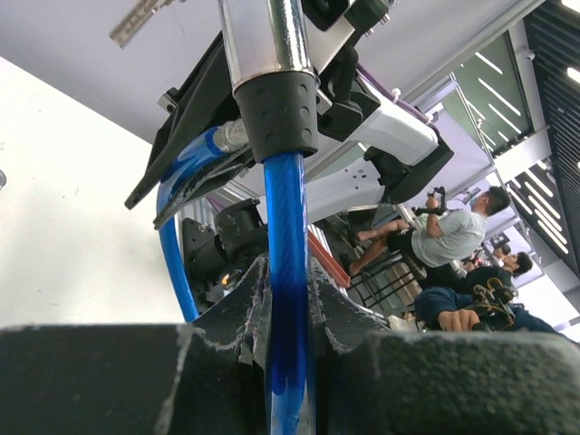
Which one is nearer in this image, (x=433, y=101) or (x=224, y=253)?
(x=224, y=253)

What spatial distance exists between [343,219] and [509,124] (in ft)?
6.732

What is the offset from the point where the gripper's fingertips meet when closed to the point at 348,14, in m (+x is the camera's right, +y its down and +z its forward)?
(0.032, -0.132, 0.045)

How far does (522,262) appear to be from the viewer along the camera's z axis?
3699mm

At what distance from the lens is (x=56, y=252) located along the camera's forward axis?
407 mm

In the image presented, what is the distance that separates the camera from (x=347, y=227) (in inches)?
140.50

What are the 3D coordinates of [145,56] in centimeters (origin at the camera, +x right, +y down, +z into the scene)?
(-25.2, -28.6, 61.2)

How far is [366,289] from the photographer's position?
3.395 meters

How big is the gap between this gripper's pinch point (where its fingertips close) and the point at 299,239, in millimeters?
46

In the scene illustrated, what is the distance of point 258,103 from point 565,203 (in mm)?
4850

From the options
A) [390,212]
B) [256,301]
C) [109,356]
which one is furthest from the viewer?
[390,212]

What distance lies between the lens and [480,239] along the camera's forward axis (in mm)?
2587

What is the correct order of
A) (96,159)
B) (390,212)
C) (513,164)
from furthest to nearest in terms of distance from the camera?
(513,164), (390,212), (96,159)

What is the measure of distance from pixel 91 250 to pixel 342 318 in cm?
44.9

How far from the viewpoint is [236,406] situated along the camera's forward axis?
0.214ft

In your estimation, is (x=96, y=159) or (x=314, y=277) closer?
(x=314, y=277)

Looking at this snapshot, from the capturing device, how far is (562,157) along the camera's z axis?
12.236 ft

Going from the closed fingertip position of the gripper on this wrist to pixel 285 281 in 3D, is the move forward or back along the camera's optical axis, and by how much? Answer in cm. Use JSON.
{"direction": "back", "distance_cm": 4.4}

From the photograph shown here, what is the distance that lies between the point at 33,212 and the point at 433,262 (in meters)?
2.842

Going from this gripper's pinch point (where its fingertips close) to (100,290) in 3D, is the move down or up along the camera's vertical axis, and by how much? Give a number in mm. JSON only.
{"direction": "down", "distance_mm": 65}

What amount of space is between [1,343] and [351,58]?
1.028ft

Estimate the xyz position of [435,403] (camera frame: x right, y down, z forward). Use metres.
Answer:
(0.012, 0.016, 0.030)

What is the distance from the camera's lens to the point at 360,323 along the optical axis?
7.9 cm

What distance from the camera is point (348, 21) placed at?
0.199 metres

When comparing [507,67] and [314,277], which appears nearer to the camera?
[314,277]

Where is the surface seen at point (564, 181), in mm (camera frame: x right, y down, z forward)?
(2992, -432, 3840)

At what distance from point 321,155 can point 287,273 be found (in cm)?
78.9
